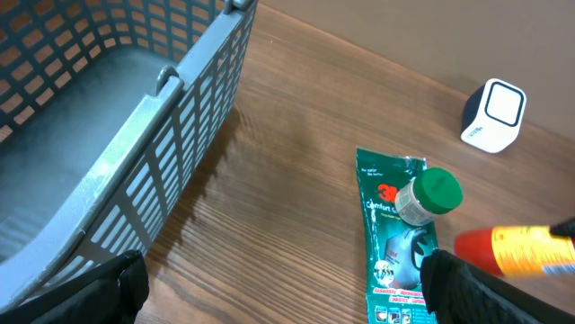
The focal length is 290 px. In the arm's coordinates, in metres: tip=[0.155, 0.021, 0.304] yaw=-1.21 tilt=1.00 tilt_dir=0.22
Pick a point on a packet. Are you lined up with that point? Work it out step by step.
Packet: pixel (400, 242)
Where the gripper would land, going straight down: (232, 313)
Offset right in the picture ≈ 0.245 m
Offset up in the picture ≈ 0.102 m
Picture right, in the arm's axes = (cos(yaw), sin(yaw)) = (cos(-1.21), sin(-1.21)) = (0.353, -0.936)
Picture up, in the arm's axes = (-sin(yaw), cos(yaw)) = (0.936, 0.353)
Move = offset right * picture right + offset up * picture up = 0.245 * (0.353, -0.936) + 0.102 * (0.936, 0.353) = (0.182, -0.193) m
Target = tip + move = (0.155, 0.021) + (0.182, -0.193) = (0.337, -0.172) m
Length of the move = sqrt(0.182^2 + (-0.193)^2) = 0.265 m
Lined up (within 0.02 m)? 0.265 >= 0.02, so no
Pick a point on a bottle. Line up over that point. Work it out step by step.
Bottle: pixel (429, 197)
Where the gripper would land, going straight down: (232, 313)
Offset right in the picture ≈ 0.255 m
Offset up in the picture ≈ 0.146 m
Picture right, in the arm's axes = (cos(yaw), sin(yaw)) = (cos(-1.21), sin(-1.21)) = (0.353, -0.936)
Picture up, in the arm's axes = (-sin(yaw), cos(yaw)) = (0.936, 0.353)
Move = offset right * picture right + offset up * picture up = 0.255 * (0.353, -0.936) + 0.146 * (0.936, 0.353) = (0.227, -0.187) m
Target = tip + move = (0.155, 0.021) + (0.227, -0.187) = (0.382, -0.166) m
Length of the move = sqrt(0.227^2 + (-0.187)^2) = 0.294 m
Lined up already (within 0.02 m)? 0.294 >= 0.02, so no
